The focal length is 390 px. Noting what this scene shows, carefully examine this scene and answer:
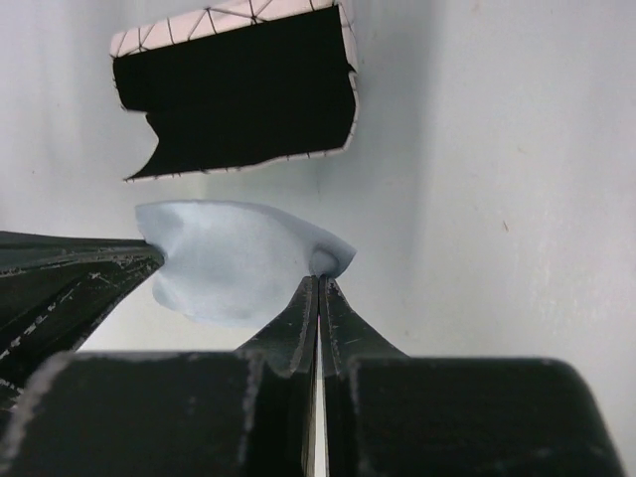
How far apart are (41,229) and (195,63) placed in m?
0.234

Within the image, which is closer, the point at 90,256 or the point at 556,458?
the point at 556,458

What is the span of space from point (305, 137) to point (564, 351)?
0.189 meters

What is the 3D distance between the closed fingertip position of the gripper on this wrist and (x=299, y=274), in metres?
0.013

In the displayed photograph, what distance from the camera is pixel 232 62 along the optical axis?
0.244m

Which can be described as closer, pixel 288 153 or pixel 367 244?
pixel 288 153

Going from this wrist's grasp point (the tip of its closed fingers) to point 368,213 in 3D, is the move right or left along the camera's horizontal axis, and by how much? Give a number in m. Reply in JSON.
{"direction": "right", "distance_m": 0.032}

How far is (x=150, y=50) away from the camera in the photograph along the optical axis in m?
0.251

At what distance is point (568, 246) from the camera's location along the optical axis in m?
0.204

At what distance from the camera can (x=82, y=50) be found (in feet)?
1.012

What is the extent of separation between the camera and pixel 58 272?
0.534ft

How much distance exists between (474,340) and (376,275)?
0.228 ft

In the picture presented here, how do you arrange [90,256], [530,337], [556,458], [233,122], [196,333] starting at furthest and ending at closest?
1. [196,333]
2. [233,122]
3. [530,337]
4. [90,256]
5. [556,458]

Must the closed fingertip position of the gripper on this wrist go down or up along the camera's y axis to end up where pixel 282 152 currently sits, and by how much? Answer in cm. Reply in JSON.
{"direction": "up", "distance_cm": 6.4}

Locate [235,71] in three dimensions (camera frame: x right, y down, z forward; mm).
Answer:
(-53, -105, 248)

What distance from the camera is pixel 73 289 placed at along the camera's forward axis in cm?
17.1

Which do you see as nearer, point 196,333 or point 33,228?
point 196,333

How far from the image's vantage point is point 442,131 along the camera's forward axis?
21.9 centimetres

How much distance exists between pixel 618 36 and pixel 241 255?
207 mm

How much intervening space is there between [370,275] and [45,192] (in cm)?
30.4

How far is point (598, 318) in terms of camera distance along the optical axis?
0.203 meters

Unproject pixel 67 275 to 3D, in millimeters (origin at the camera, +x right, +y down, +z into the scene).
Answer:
(-108, 17, 166)

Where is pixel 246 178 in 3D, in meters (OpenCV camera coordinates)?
(-0.050, -0.040, 0.270)

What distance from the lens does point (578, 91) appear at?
0.193 m

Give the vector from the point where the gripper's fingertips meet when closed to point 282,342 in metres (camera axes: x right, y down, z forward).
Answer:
(-0.007, 0.007, -0.064)

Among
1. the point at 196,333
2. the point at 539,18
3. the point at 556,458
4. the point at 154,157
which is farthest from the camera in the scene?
the point at 196,333

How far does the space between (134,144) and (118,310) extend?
14.5 cm
